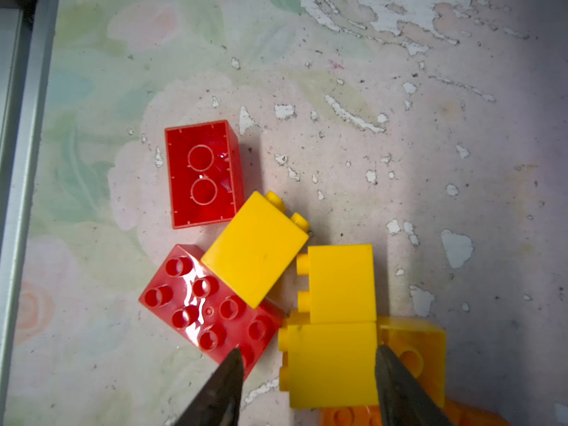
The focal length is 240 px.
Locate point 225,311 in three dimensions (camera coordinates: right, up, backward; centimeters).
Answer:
(-2.8, -4.5, -11.8)

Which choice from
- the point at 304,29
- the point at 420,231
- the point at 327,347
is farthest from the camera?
the point at 304,29

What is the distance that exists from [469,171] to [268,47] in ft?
0.472

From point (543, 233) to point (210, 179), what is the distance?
0.192 metres

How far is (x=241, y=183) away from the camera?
0.139 meters

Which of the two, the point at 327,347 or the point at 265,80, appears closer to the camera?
the point at 327,347

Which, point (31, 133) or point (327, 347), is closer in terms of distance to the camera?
point (327, 347)

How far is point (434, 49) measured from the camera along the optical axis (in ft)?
0.489

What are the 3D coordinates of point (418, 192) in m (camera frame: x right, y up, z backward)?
(0.081, 0.011, -0.138)

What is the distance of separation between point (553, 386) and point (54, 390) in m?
0.275

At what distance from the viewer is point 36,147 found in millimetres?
158

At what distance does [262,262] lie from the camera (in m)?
0.109

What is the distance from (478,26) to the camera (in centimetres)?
14.9

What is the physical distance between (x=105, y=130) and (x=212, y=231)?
3.50 inches

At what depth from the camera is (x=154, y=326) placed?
0.139m

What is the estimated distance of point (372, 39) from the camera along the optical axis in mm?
153

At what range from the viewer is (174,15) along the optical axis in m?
0.163

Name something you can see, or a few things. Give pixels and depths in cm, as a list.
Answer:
- yellow brick [328,364]: 10.3 cm
